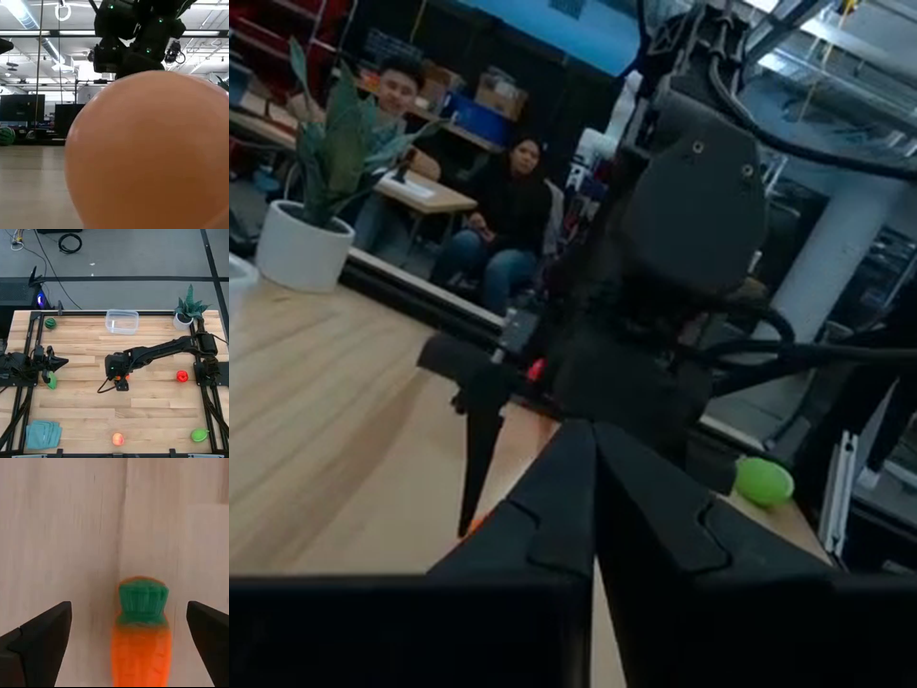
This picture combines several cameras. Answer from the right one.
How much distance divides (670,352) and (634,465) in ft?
0.753

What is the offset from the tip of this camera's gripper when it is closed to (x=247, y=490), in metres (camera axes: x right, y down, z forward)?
(-0.198, 0.067, 0.245)

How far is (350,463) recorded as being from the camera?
43.0cm

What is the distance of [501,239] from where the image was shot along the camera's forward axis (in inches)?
140.93

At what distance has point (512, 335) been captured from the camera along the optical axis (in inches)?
30.47

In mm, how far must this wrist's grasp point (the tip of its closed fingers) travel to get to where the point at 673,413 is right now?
205

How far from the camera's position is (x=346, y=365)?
0.566m

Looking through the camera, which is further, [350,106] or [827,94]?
[827,94]

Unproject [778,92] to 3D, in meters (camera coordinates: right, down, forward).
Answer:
(1.493, -1.838, 4.619)

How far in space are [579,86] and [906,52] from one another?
2.114 meters

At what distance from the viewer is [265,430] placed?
16.39 inches

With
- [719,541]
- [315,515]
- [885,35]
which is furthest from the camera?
[885,35]

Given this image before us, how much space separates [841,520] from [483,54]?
450.8 cm

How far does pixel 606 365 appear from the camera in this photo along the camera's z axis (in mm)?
306

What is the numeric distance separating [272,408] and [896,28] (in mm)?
4734

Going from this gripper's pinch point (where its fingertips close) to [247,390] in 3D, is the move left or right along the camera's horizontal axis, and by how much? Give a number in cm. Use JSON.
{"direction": "left", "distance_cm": 24.9}

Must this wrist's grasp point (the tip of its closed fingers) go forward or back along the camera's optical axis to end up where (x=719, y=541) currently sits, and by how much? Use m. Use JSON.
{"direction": "back", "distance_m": 0.044}

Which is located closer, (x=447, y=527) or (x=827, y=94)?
(x=447, y=527)

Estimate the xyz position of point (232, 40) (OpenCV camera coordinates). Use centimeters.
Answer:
(-147.0, -130.5, 257.1)

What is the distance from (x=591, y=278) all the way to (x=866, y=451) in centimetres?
59.1

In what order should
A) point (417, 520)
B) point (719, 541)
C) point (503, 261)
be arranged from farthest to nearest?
point (503, 261), point (417, 520), point (719, 541)

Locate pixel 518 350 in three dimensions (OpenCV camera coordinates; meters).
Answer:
(-0.068, 0.008, 0.758)

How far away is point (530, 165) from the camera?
3.628 m

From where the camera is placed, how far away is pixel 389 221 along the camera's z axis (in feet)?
8.153

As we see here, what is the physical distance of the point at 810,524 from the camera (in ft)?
2.435

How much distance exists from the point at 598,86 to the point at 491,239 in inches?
64.57
